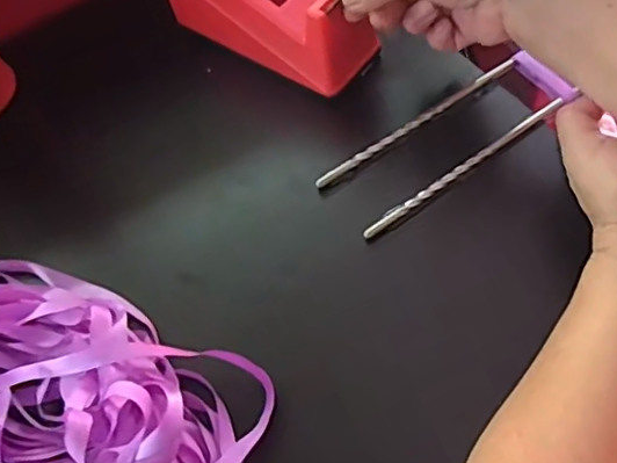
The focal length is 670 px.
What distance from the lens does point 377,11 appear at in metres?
0.415

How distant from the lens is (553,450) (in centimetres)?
26.8

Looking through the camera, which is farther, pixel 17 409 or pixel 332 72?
pixel 332 72

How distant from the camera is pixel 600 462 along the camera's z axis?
0.890ft

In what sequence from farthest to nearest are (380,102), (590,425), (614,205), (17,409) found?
1. (380,102)
2. (17,409)
3. (614,205)
4. (590,425)

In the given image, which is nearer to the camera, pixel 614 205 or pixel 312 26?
pixel 614 205

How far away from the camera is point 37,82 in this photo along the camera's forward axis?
1.753ft

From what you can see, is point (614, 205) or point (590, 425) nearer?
point (590, 425)

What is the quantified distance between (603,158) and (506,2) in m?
0.102

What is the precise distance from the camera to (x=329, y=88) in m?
0.459

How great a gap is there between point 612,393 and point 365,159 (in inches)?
8.57

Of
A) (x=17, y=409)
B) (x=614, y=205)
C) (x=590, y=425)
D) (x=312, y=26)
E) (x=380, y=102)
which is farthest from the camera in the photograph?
(x=380, y=102)

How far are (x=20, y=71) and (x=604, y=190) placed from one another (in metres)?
0.430

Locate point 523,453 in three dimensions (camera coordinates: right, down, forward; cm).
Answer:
(9.1, 9.3, 27.1)

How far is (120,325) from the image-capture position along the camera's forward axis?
1.143ft

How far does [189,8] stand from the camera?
0.496 metres

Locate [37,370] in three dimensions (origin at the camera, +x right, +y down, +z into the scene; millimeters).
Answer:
(-135, 70, 350)

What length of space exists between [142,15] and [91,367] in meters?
0.310

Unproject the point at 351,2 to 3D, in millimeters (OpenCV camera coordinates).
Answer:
(28, -142, 420)

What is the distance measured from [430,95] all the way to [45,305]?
0.309 metres

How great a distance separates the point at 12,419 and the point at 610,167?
13.42 inches

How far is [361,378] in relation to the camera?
3.122 ft

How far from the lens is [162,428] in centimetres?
30.5
